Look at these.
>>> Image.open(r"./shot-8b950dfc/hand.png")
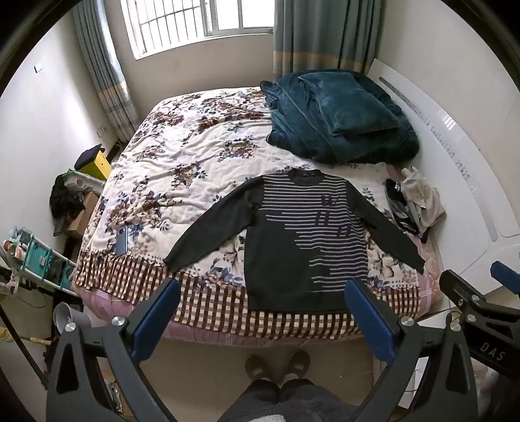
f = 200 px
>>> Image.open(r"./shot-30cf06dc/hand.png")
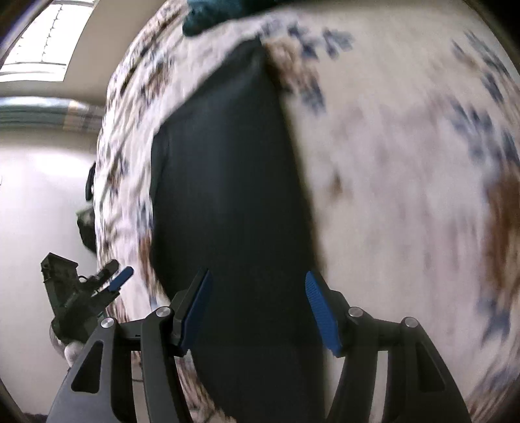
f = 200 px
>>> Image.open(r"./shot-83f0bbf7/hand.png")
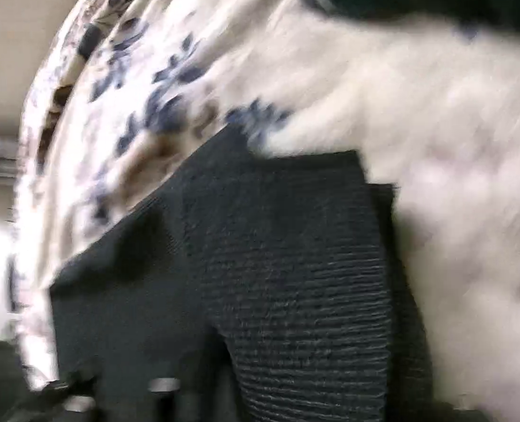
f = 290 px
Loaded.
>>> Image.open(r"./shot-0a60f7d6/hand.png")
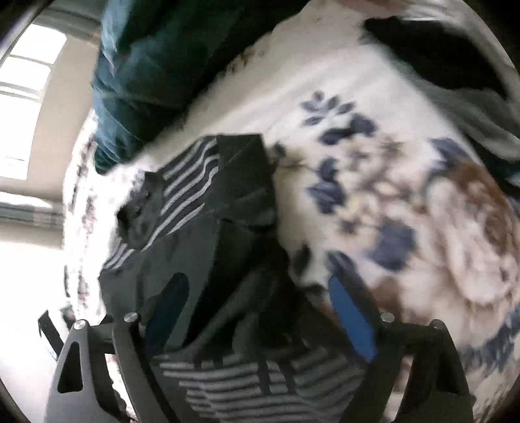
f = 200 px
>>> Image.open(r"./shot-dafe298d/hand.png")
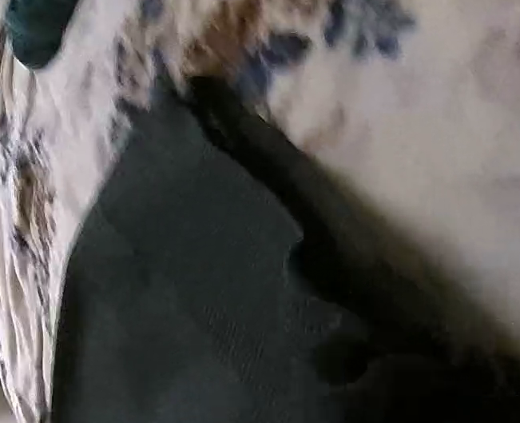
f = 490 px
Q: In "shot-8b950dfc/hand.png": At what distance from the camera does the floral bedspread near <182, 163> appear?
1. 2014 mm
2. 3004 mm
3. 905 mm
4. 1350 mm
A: 3
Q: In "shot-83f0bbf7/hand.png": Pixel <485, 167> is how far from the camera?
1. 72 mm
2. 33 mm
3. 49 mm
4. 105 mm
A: 4
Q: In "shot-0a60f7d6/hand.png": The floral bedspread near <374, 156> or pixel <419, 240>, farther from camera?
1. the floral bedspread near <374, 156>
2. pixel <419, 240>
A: 1
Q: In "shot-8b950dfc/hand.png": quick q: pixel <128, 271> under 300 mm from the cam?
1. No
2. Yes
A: 1
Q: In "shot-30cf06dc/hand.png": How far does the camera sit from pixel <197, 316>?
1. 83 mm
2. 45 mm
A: 1
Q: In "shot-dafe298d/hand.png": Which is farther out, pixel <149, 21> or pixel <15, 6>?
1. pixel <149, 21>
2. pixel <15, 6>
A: 2
